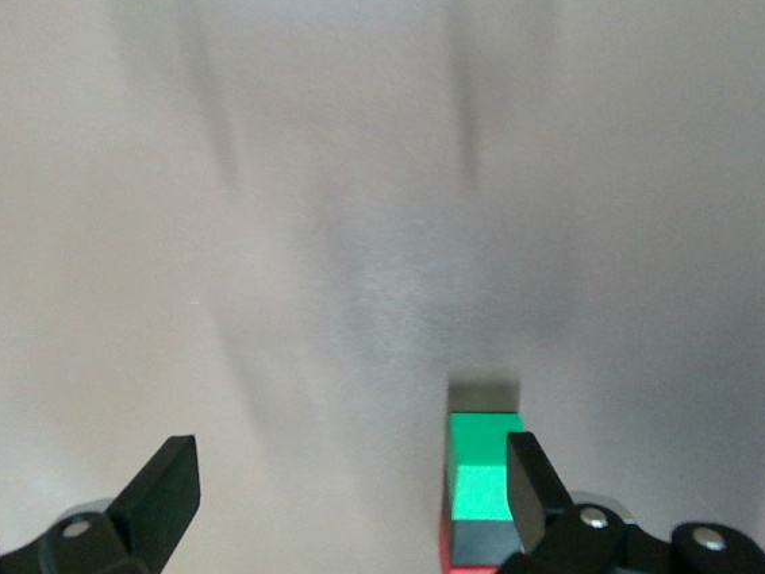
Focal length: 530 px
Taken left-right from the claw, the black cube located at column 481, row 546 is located 0.061 meters to the right.
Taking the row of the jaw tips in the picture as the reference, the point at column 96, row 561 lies below it.
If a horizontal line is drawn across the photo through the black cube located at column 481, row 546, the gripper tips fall above it.
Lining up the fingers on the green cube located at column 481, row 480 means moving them 0.054 meters to the right and 0.050 meters down.
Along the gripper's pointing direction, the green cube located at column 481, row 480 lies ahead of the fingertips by 0.062 meters.
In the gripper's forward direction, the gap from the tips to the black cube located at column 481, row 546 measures 0.096 meters.
